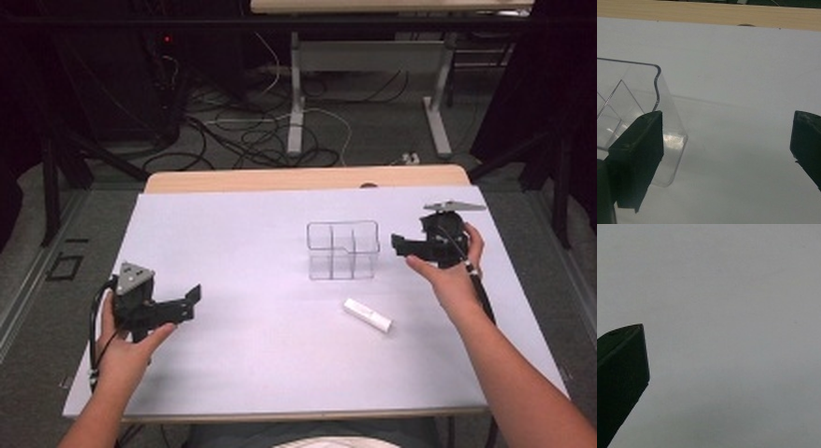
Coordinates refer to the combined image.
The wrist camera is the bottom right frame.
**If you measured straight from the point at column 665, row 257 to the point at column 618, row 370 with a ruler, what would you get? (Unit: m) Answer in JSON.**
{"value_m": 0.25}

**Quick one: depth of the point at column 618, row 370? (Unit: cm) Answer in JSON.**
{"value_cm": 8}

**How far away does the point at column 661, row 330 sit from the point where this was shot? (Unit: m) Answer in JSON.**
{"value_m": 0.23}

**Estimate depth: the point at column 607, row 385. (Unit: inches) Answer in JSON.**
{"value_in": 3}

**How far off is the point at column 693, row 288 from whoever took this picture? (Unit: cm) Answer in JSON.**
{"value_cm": 26}

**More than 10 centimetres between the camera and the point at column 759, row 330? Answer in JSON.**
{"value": true}

